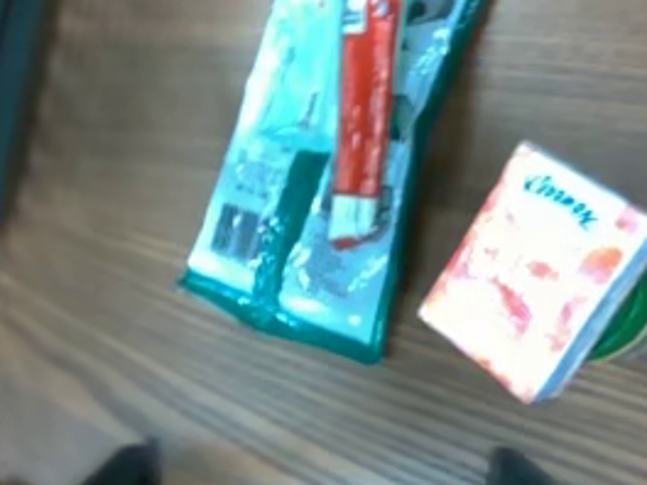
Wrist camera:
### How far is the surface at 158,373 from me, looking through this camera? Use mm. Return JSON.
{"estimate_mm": 524}

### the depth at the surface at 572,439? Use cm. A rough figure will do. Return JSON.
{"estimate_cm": 37}

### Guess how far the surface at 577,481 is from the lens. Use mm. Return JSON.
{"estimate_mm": 363}

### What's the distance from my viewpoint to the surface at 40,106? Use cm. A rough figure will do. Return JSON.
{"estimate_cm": 63}

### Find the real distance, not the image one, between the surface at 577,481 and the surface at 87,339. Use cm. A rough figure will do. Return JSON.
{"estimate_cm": 35}

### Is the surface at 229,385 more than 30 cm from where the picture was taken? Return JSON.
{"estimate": true}

